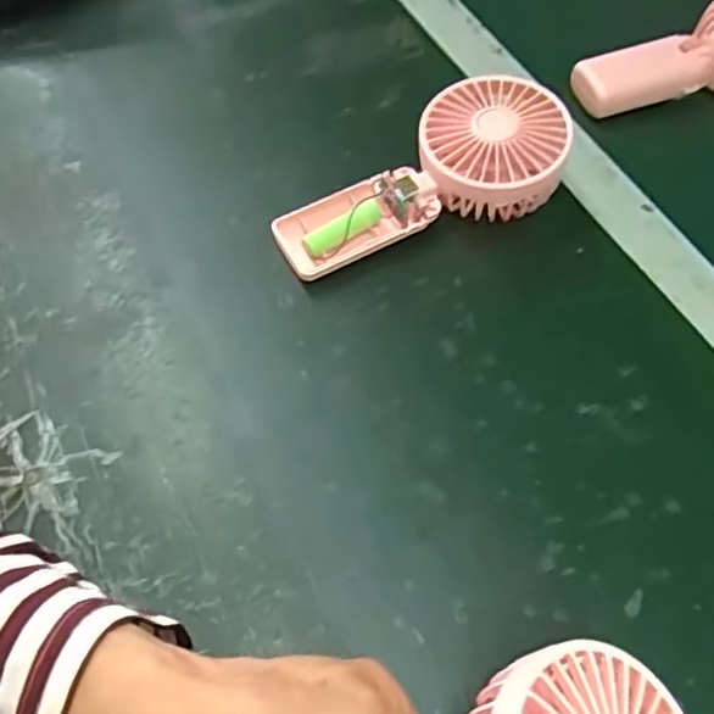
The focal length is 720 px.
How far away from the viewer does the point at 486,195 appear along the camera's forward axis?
1.365 ft

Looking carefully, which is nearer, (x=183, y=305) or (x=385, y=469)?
(x=385, y=469)

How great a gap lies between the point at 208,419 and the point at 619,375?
222 millimetres

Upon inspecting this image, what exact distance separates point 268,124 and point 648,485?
32.8cm

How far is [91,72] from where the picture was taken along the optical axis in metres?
0.499

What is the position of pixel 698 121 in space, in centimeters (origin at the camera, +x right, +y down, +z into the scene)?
(25.7, -17.7, 53.9)

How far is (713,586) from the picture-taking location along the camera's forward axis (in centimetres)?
33.4

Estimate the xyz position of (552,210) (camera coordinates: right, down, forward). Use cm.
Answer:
(12.1, -9.1, 44.4)

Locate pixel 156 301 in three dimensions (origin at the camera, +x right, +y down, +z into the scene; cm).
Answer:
(-11.3, -3.1, 40.6)

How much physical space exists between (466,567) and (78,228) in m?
0.293

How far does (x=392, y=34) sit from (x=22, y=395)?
1.198 feet

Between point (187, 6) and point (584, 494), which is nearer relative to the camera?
point (584, 494)

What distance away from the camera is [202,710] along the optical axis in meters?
0.213

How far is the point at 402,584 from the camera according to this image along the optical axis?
329 mm

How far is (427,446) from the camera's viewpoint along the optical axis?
0.364m

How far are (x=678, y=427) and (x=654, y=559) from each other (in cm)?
7.5

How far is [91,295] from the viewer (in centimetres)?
40.3

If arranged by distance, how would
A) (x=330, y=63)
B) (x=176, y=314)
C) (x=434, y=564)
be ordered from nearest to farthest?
(x=434, y=564), (x=176, y=314), (x=330, y=63)

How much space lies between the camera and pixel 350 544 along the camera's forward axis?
13.34 inches

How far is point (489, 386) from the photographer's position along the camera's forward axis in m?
0.385

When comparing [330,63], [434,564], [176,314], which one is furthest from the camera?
[330,63]

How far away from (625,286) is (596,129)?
179 mm
